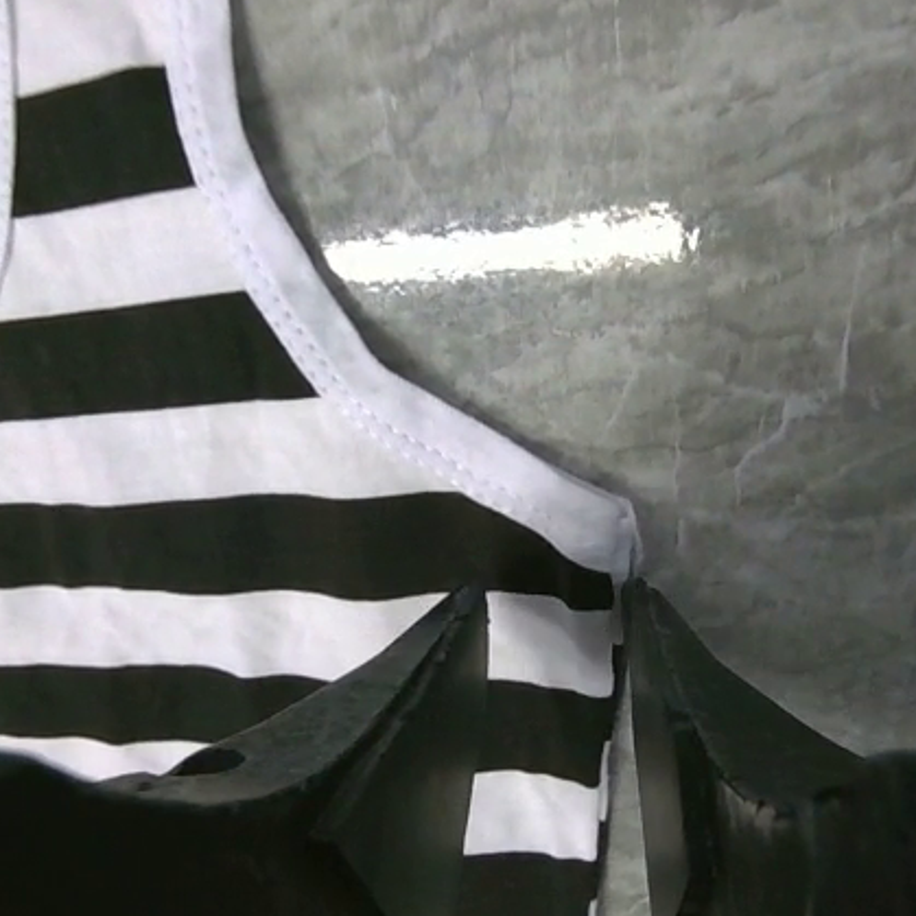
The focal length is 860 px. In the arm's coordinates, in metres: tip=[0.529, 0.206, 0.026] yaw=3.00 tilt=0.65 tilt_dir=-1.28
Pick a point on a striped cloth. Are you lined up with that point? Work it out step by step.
Striped cloth: at (162, 503)
Where the gripper would land if lowered vertically: (564, 594)
Gap right in the image ≈ -0.086 m
Gap up in the image ≈ 0.009 m
Image right, in the arm's axes = (cos(yaw), sin(yaw)) = (cos(3.00), sin(3.00)) = (-0.990, 0.141)
Image up, in the arm's axes = (-sin(yaw), cos(yaw)) = (-0.141, -0.990)
Move = gap right × image right + gap up × image up = -0.086 × (-0.990, 0.141) + 0.009 × (-0.141, -0.990) = (0.084, -0.021) m
Target = tip + move = (0.529, 0.206) + (0.084, -0.021) = (0.613, 0.185) m
Length of the move = √(0.084² + (-0.021)²) = 0.087 m
Lined up (within 0.02 m)? 0.087 ≥ 0.02, so no
